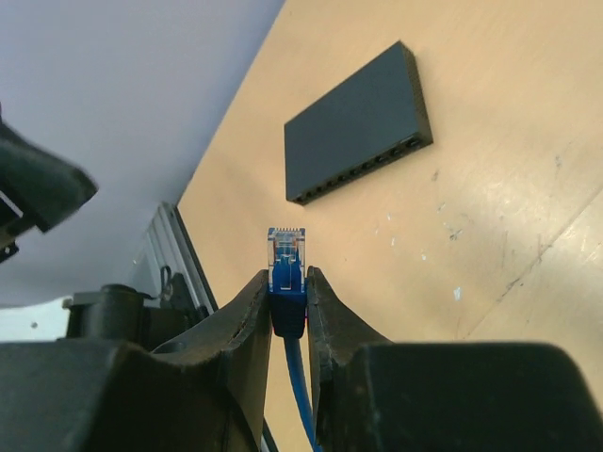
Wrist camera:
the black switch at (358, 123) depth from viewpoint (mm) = 342
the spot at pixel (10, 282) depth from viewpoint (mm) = 677
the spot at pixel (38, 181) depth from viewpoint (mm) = 165
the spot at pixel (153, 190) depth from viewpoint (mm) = 697
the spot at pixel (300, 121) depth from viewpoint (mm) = 408
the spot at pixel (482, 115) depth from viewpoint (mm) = 279
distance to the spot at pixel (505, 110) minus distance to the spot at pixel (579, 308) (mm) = 58
